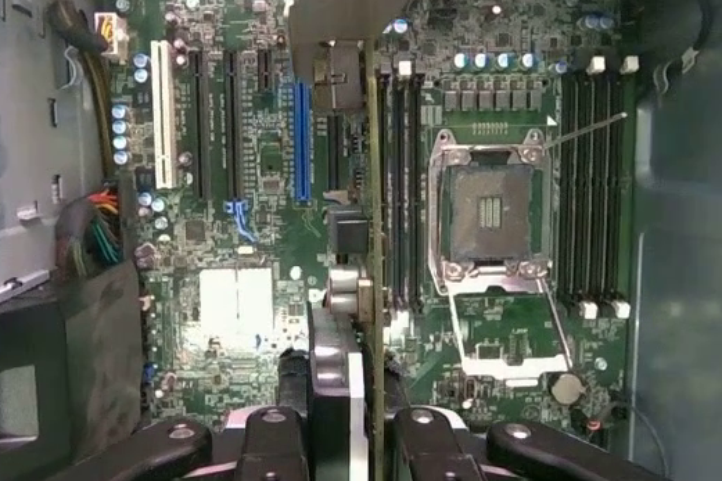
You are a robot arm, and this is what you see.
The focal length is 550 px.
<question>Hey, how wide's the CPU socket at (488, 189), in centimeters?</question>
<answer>7.6</answer>
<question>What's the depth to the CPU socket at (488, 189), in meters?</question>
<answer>0.335</answer>
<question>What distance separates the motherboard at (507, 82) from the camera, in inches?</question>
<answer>13.1</answer>
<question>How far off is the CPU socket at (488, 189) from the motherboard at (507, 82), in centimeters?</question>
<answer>6.6</answer>
